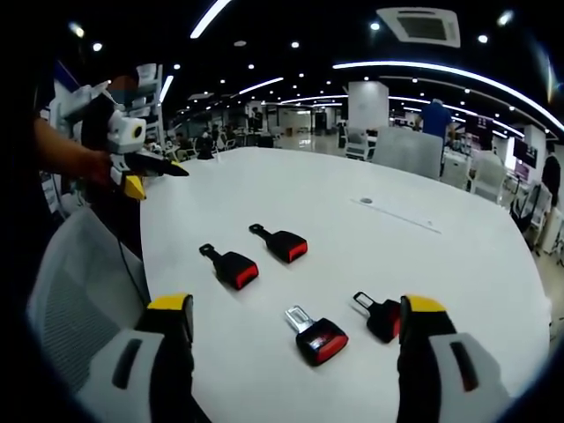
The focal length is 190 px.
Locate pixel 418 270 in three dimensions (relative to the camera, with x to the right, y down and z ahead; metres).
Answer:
(0.243, 0.103, 0.277)

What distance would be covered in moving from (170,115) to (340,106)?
19.694 feet

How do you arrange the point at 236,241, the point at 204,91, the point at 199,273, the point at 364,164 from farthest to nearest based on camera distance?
1. the point at 204,91
2. the point at 364,164
3. the point at 236,241
4. the point at 199,273

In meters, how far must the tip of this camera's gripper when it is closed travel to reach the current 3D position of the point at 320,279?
0.175

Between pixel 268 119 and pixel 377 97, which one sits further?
pixel 268 119

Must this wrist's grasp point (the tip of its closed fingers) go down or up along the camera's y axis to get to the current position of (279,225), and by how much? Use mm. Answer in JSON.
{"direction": "up", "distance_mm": 38}

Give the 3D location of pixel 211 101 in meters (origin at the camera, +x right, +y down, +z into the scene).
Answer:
(-2.794, -4.069, 5.322)

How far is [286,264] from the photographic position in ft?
1.057

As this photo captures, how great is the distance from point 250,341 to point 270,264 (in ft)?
0.492

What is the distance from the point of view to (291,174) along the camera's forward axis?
33.05 inches

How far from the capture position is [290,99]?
582.9 cm

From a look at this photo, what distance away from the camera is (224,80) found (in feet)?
15.140

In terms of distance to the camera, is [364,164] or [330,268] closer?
[330,268]

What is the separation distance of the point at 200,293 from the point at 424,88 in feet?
22.974

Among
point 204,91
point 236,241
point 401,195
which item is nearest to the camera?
point 236,241

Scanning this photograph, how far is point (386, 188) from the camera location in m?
0.658

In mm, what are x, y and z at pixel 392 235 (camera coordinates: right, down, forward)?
(239, 47, 380)

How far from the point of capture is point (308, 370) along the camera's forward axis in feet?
0.513

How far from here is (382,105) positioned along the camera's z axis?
462.7 centimetres

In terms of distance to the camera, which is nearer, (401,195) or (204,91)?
(401,195)

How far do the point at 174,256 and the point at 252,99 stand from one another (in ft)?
22.950

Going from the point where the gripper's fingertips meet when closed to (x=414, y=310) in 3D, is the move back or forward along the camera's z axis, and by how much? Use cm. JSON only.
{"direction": "back", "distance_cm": 5.4}

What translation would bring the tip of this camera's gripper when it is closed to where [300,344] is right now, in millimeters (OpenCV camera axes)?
(9, 85, 49)

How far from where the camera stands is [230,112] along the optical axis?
5.727 meters

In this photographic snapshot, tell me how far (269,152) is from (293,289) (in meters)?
1.311

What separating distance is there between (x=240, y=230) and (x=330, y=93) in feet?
22.375

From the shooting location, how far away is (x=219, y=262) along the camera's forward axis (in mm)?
290
